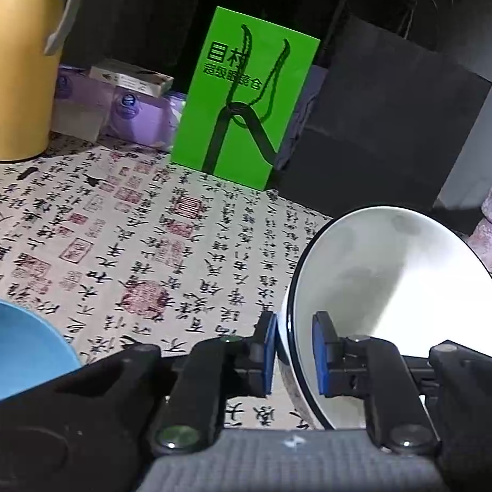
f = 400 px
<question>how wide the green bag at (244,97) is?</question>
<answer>It's about 18.1 cm across.</answer>
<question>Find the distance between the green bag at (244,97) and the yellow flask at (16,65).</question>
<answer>Somewhere around 37.3 cm.</answer>
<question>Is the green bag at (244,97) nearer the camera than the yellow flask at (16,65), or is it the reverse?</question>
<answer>The yellow flask is nearer.</answer>
